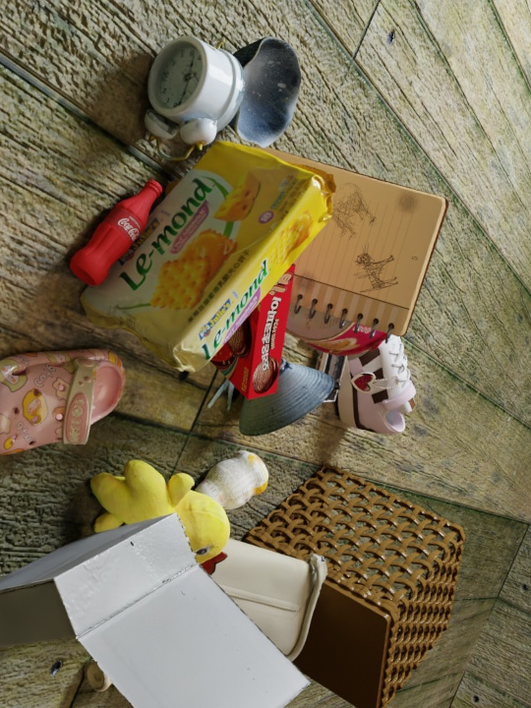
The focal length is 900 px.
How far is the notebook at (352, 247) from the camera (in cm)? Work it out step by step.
Edges: (269, 150), (447, 201)
True span ≈ 20.3 cm
Apparent span = √((447 - 269)² + (201 - 150)²) = 185 px
Distance from the camera = focal length · true span / apparent span = 900 · 20.3 / 185 = 98.8 cm
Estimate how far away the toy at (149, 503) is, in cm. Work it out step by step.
Edges: (90, 484), (229, 535)
True span ≈ 17.1 cm
Apparent span = √((229 - 90)² + (535 - 484)²) = 148 px
Distance from the camera = focal length · true span / apparent span = 900 · 17.1 / 148 = 104.0 cm
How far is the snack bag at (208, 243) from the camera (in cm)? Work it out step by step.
Edges: (314, 171), (156, 355)
True span ≈ 23.1 cm
Apparent span = √((314 - 156)² + (355 - 171)²) = 243 px
Distance from the camera = focal length · true span / apparent span = 900 · 23.1 / 243 = 85.6 cm
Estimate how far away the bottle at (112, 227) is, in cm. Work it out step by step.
Edges: (158, 182), (79, 279)
True span ≈ 11.9 cm
Apparent span = √((158 - 79)² + (279 - 182)²) = 125 px
Distance from the camera = focal length · true span / apparent span = 900 · 11.9 / 125 = 85.7 cm
